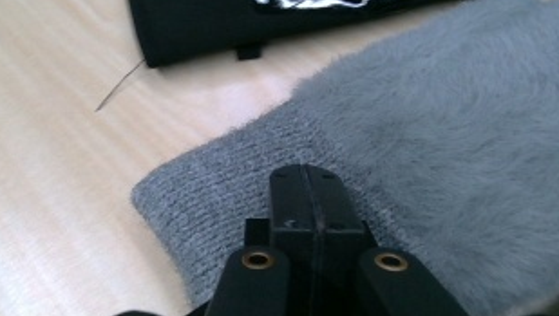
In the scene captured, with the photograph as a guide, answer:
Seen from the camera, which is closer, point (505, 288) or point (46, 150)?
point (505, 288)

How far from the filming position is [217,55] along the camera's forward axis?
0.165 meters

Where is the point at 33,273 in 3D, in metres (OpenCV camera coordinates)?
(-0.084, 0.040, 0.129)

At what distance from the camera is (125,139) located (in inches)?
5.89

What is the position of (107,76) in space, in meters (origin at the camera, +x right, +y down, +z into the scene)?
(-0.072, -0.034, 0.162)

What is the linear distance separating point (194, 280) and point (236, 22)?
0.335 feet

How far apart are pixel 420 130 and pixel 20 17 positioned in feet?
0.597

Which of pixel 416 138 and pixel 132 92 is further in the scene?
pixel 132 92

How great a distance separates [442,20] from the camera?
0.534 feet

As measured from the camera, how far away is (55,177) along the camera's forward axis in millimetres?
144

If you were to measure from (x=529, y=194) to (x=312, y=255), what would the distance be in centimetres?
7.2

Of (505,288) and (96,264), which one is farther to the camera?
(96,264)

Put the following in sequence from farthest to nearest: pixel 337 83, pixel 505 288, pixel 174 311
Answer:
pixel 337 83 > pixel 174 311 > pixel 505 288

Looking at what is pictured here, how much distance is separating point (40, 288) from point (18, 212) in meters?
0.030

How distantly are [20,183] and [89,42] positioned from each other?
6.8 centimetres

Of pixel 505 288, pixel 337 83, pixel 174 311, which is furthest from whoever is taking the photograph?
pixel 337 83

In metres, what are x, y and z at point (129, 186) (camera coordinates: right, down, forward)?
(-0.055, 0.011, 0.142)

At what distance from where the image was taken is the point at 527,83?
5.35 inches

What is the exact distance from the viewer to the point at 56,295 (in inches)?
4.97

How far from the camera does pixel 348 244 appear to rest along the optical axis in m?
0.079

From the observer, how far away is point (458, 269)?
10.1cm

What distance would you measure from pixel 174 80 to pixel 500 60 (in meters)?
0.123

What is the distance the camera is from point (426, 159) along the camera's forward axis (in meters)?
0.122
